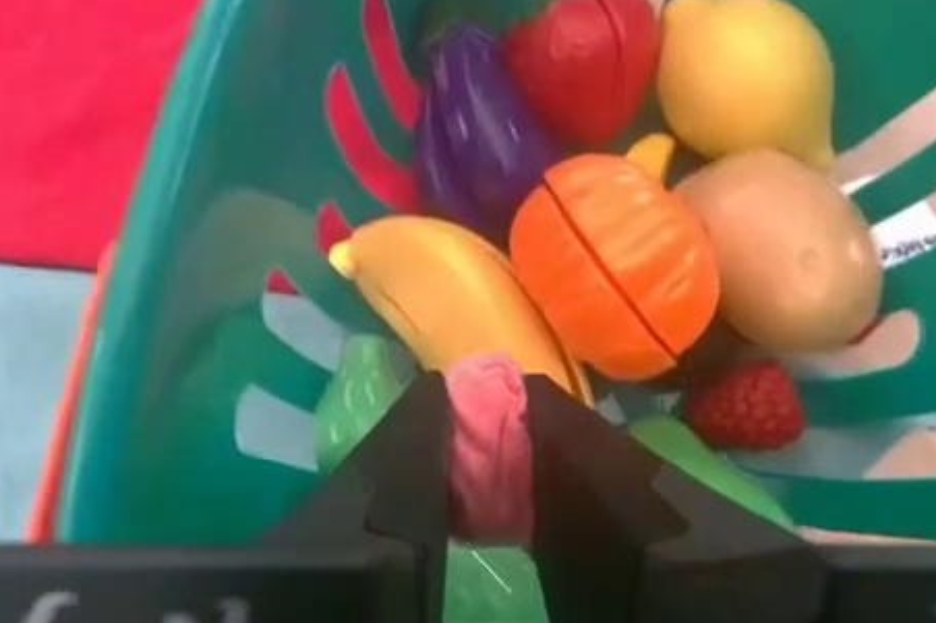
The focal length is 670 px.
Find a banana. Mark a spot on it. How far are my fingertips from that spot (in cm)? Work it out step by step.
Where the fingertips would meet: pixel (490, 411), depth: about 10.9 cm
Banana: pixel (431, 274), depth: about 16.7 cm
Forward = object depth - fingertip depth = 16.7 - 10.9 = 5.8 cm
Right of the fingertips: about -0.9 cm
Down from the fingertips: about -2.4 cm
Straight-line distance = sqrt(forward^2 + right^2 + down^2) = sqrt(5.8^2 + (-0.9)^2 + (-2.4)^2) = 6.3 cm
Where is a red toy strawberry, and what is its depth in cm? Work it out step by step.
Location: (744, 412)
Opposite edges: (691, 428), (795, 393)
Size in the image = sqrt((795 - 691)^2 + (428 - 393)^2) = 110 px
Physical size: about 2.6 cm
Depth = focal length * physical size / size in the image = 670 * 2.6 / 110 = 15.8 cm
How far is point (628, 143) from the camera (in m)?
0.20
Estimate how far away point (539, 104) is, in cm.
18.6
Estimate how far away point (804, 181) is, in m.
0.16
